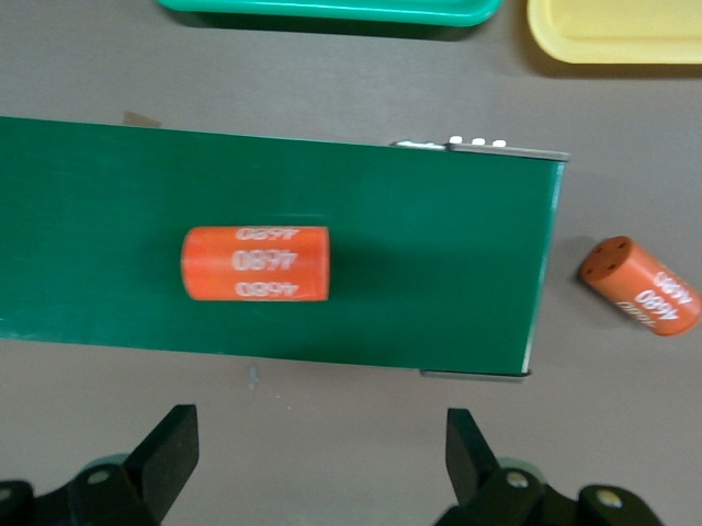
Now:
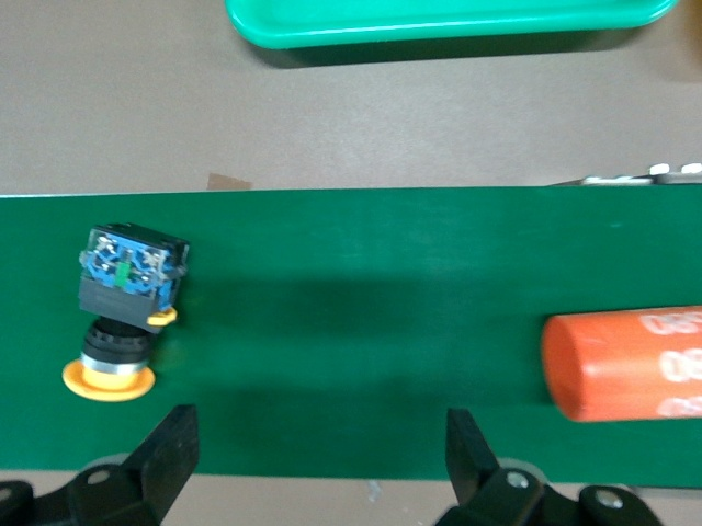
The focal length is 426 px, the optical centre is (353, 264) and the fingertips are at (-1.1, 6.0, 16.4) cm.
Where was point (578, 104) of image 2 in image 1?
[426, 83]
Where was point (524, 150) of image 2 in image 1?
[382, 116]
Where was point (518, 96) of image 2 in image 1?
[380, 72]
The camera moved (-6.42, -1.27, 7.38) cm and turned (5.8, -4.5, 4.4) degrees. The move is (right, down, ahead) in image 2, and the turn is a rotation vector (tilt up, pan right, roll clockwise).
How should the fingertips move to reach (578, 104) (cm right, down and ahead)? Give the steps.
Same point in image 1: (426, 83)
Lens distortion: small
Corrected for the turn = (426, 83) rotated by (-5.8, 4.5, -4.4) degrees = (445, 124)
Parallax in x = 445 - 578 = -133 px
Pixels from centre = 445 - 353 = 92 px
Depth = (focal length * move right - pixels from centre * move ahead) / parallax = (426 * (-6.42) - 92 * 7.38) / (-133) = (-2734.92 - 678.96) / (-133) = -3413.88 / (-133) = 25.7 cm
Right of the camera ~ 13.8 cm
Down from the camera ~ -9.8 cm
From the fingertips = (right, down, depth) - fingertips = (13.8, -9.8, 25.7) - (-1.1, 6.0, 16.4) = (14.9, -15.8, 9.3) cm
Is that point where the fingertips would close? no
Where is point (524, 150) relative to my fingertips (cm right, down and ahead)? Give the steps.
Same point in image 1: (382, 116)
Lens distortion: small
Corrected for the turn = (382, 116) rotated by (-5.8, 4.5, -4.4) degrees = (405, 159)
Parallax in x = 405 - 524 = -119 px
Pixels from centre = 405 - 353 = 52 px
Depth = (focal length * move right - pixels from centre * move ahead) / parallax = (426 * (-6.42) - 52 * 7.38) / (-119) = (-2734.92 - 383.76) / (-119) = -3118.68 / (-119) = 26.2 cm
Right of the camera ~ 10.6 cm
Down from the camera ~ -7.1 cm
From the fingertips = (right, down, depth) - fingertips = (10.6, -7.1, 26.2) - (-1.1, 6.0, 16.4) = (11.7, -13.1, 9.8) cm
Is that point where the fingertips would close? no
